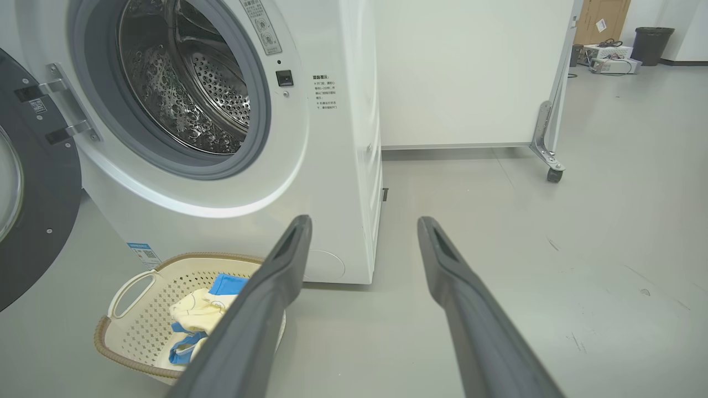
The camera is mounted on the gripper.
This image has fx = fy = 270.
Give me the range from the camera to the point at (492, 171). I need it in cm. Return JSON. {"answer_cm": 93.0}
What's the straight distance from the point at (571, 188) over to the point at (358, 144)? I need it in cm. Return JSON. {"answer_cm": 77.1}
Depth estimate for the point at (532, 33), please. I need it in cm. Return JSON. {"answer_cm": 75.4}
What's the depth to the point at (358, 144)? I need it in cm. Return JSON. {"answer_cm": 39.6}
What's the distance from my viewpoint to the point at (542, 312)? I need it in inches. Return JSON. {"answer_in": 19.6}
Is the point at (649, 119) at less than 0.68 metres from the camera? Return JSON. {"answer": false}
